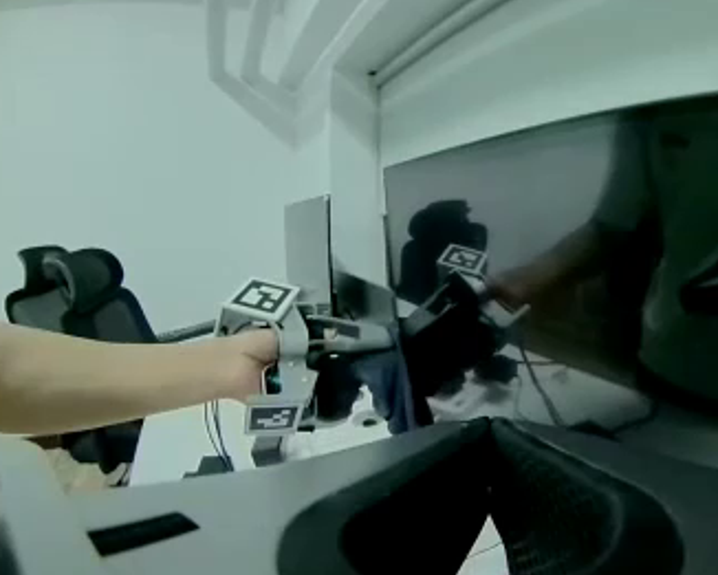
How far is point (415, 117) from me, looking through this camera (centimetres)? 112.0 centimetres
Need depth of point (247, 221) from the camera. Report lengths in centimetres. 203.4 centimetres
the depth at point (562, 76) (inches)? 20.8 inches
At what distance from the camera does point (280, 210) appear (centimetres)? 209.4 centimetres
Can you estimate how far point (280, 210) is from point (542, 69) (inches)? 68.7 inches
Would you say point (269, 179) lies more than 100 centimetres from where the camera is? yes
